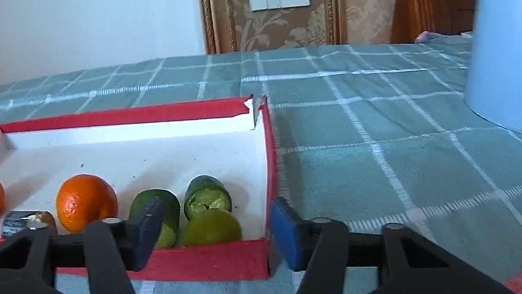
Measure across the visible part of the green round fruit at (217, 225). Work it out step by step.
Real size ~ 3.0 cm
Endpoints: (184, 229), (239, 223)
Size in pixels = sqrt((239 - 184)**2 + (229 - 223)**2) = 55 px
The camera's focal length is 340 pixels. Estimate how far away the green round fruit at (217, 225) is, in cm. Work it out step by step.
Depth = focal length * real size / size in pixels = 340 * 3.0 / 55 = 18.5 cm
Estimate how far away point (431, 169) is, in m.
0.225
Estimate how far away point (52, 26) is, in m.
0.791
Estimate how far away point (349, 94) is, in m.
0.378
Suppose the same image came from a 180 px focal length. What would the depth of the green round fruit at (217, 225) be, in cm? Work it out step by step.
Depth = focal length * real size / size in pixels = 180 * 3.0 / 55 = 9.8 cm
